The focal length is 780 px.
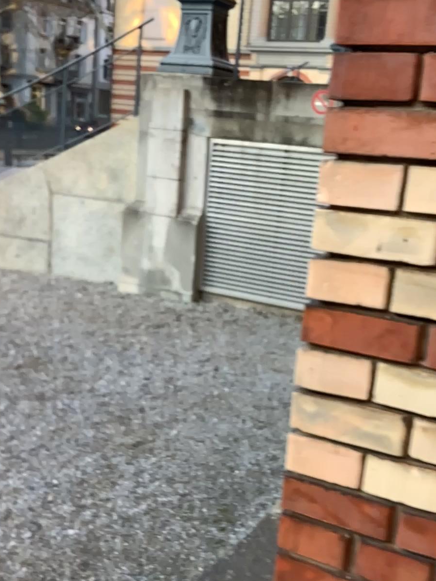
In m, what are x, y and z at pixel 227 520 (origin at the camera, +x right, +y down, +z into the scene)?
(0.04, 1.05, 3.48)

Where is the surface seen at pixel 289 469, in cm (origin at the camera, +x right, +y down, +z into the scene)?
(11, 29, 123)

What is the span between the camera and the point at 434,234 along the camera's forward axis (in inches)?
42.0

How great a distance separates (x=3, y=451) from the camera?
3.99 m

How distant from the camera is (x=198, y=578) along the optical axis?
9.73 ft

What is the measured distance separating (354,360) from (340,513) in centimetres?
25

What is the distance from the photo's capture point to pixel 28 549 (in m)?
3.08

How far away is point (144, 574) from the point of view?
2.98m

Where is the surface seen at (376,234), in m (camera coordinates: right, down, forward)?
(0.22, -0.08, 1.10)

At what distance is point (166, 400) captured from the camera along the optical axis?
4.92m

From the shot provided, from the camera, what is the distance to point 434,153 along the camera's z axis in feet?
3.44

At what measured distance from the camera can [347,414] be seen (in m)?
1.17

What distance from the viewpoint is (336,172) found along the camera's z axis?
44.2 inches
